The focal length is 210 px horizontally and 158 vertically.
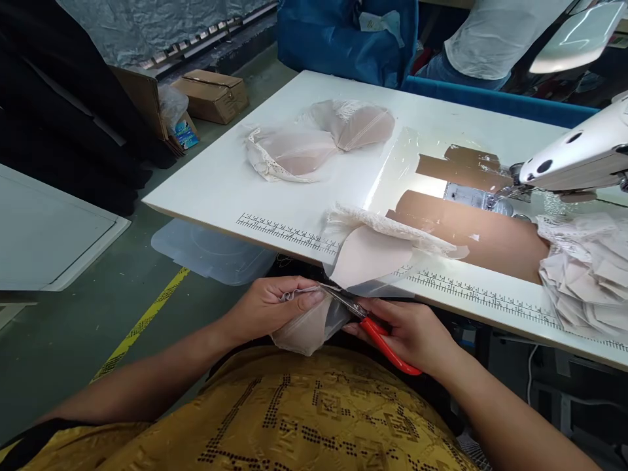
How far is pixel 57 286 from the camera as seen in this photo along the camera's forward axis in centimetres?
92.8

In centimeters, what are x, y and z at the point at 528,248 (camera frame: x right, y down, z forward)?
(28.6, 2.3, 28.4)

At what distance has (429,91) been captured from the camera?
50.1 cm

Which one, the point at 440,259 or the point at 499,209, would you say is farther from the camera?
the point at 499,209

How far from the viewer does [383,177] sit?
325mm

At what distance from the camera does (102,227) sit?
38.03 inches

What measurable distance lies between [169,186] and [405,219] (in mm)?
336

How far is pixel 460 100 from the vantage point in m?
0.489

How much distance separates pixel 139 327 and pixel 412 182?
125.0cm

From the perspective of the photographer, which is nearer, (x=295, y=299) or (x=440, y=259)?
(x=295, y=299)

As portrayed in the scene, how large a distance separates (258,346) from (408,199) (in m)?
0.370

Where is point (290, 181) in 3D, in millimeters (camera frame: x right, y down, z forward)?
(-34, -106, 301)

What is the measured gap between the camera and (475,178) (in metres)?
0.337

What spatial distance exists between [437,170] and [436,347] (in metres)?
0.324

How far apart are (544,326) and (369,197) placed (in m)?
0.276

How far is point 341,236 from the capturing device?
265 millimetres

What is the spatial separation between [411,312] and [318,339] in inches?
4.10

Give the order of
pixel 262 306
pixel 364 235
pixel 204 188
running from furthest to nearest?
1. pixel 204 188
2. pixel 364 235
3. pixel 262 306

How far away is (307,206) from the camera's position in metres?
0.288

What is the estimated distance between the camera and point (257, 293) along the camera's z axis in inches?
8.26

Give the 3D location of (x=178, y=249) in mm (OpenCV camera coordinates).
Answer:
(-472, 62, 707)

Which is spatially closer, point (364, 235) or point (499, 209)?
point (364, 235)

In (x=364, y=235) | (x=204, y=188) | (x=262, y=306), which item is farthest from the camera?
(x=204, y=188)
